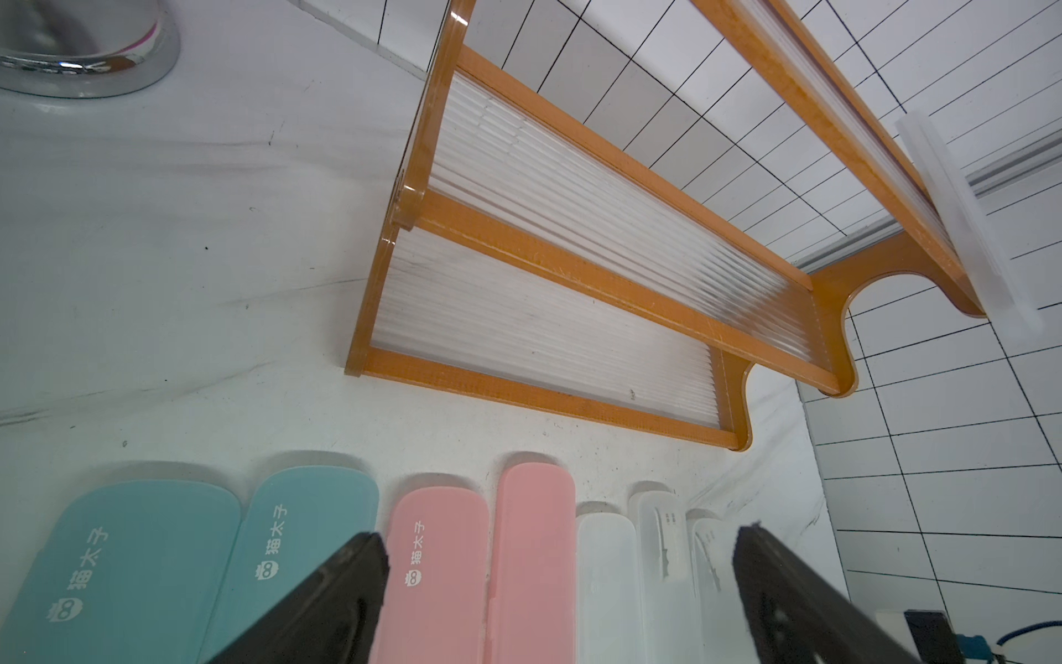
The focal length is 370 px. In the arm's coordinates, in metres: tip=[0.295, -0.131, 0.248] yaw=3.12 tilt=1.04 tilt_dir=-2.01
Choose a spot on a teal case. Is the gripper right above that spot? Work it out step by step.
Teal case: pixel (123, 582)
Going straight down, the gripper lands at: (363, 529)
Gap right in the picture ≈ -0.114 m
Gap up in the picture ≈ -0.020 m
Picture right, in the arm's axes = (cos(yaw), sin(yaw)) = (cos(3.12), sin(3.12)) = (-1.000, 0.022)
Picture up, in the arm's axes = (-sin(yaw), cos(yaw)) = (-0.022, -1.000)
Move = gap right * picture right + gap up * picture up = -0.114 * (-1.000, 0.022) + (-0.020) * (-0.022, -1.000) = (0.114, 0.017) m
New position = tip + move = (0.295, -0.131) + (0.114, 0.017) = (0.409, -0.114) m
Distance to move = sqrt(0.114^2 + 0.017^2) = 0.115 m
Lined up (within 0.02 m)? 0.115 >= 0.02, so no
